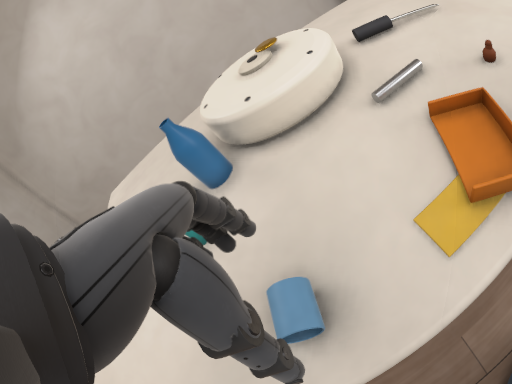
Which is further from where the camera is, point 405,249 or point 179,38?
point 179,38

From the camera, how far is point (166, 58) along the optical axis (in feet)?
6.397

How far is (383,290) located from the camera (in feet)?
0.719

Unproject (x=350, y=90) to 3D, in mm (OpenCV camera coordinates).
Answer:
(176, -189, 427)

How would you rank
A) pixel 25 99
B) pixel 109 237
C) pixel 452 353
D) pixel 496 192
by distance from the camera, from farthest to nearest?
1. pixel 25 99
2. pixel 452 353
3. pixel 496 192
4. pixel 109 237

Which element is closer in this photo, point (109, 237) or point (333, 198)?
point (109, 237)

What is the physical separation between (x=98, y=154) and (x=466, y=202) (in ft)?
8.944

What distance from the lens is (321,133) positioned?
1.331ft

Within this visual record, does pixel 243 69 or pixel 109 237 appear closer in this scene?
pixel 109 237

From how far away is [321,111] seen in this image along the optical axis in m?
0.440

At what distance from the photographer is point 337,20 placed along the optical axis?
67.2 centimetres

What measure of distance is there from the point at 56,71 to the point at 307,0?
244.9 cm

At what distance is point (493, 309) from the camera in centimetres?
52.3

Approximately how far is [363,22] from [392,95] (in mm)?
395

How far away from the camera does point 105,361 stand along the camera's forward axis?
5.2 centimetres

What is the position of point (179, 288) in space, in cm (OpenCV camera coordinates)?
(-2.5, 3.2, 7.8)

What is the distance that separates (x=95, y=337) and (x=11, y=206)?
297.3cm

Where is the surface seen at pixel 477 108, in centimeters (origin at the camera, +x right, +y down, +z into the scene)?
(30.3, -11.4, 24.3)

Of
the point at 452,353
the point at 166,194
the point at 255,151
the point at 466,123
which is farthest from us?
the point at 452,353

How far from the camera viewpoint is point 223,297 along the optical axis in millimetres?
88

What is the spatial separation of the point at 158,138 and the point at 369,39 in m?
2.237

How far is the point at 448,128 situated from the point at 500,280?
0.769 m

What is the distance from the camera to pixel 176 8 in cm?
171.4
